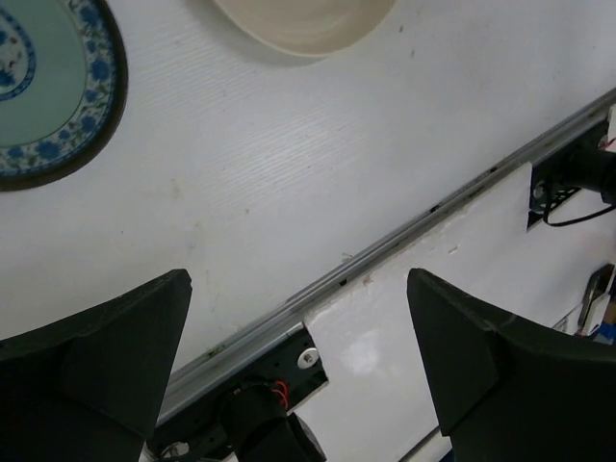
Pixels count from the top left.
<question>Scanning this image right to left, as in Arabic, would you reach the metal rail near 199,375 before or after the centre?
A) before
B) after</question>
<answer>B)</answer>
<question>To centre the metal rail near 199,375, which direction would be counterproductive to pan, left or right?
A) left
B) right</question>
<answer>B)</answer>
